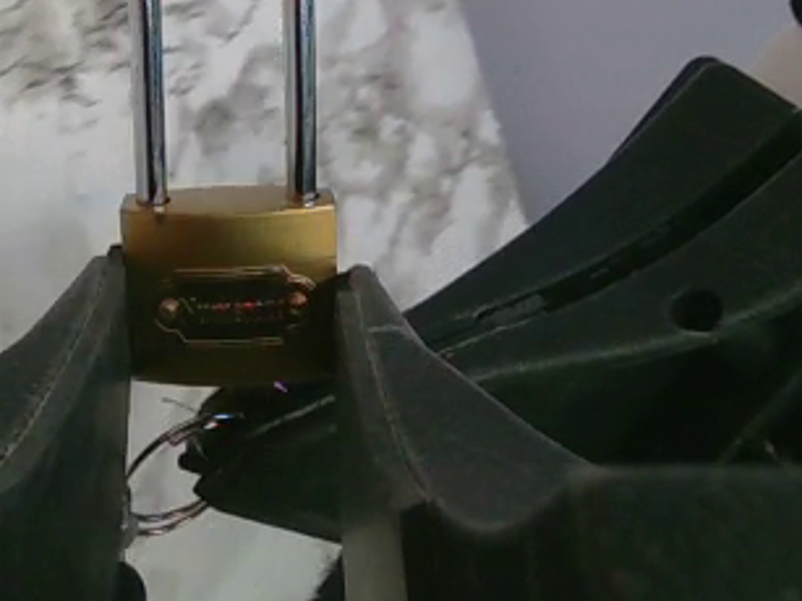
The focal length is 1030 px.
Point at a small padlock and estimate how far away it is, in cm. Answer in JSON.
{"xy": [231, 267], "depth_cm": 14.0}
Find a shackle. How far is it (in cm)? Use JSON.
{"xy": [150, 105], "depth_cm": 14.1}
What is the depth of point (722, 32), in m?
0.582
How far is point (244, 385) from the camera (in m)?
0.099
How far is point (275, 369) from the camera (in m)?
0.103
